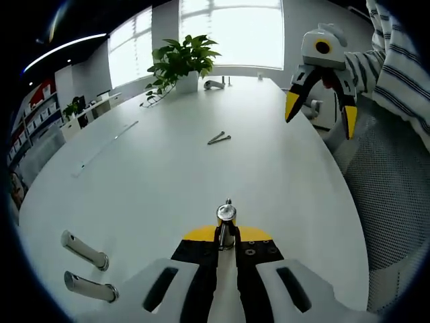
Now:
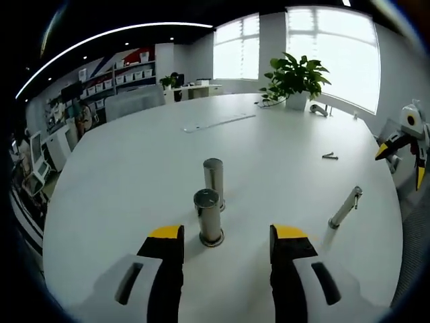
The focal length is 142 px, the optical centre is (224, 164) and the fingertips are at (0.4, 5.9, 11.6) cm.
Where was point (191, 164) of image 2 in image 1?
[82, 214]
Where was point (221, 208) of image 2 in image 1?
[102, 267]
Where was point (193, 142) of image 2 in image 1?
[81, 184]
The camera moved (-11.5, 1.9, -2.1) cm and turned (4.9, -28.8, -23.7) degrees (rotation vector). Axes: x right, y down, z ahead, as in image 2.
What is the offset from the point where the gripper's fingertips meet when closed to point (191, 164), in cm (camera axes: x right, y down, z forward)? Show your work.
Match in image 1: (82, 214)
Lens distortion: too large to triangulate
Depth by eye ≈ 25.0 cm
Right of the camera = (x - centre x) × depth / focal length = (191 - 224) × 25.0 / 142 = -5.8 cm
Down from the camera = (y - centre y) × depth / focal length = (164 - 164) × 25.0 / 142 = 0.0 cm
Offset = (right, down, depth) - fingertips = (-5.8, 0.0, 25.0) - (0.4, 5.9, 11.6) = (-6.2, -5.9, 13.4) cm
Between the fingers? no
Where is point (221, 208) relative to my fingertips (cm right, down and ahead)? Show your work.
Match in image 1: (102, 267)
Lens distortion: too large to triangulate
Depth by eye ≈ 16.9 cm
Right of the camera ≈ -0.4 cm
Down from the camera ≈ 5.4 cm
Offset = (right, down, depth) - fingertips = (-0.4, 5.4, 16.9) - (0.4, 5.9, 11.6) = (-0.8, -0.5, 5.3) cm
Between the fingers? no
